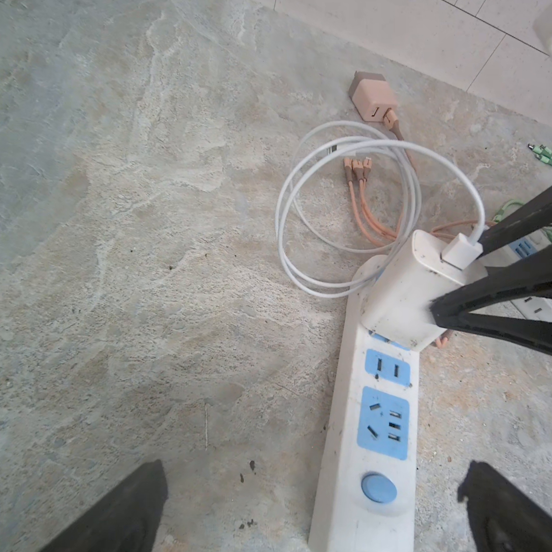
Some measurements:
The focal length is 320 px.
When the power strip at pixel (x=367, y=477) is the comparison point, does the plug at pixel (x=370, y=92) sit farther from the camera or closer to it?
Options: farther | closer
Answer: farther
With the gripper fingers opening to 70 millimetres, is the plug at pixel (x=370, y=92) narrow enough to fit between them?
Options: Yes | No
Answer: Yes
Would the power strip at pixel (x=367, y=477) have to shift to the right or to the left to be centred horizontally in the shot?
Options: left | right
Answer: left
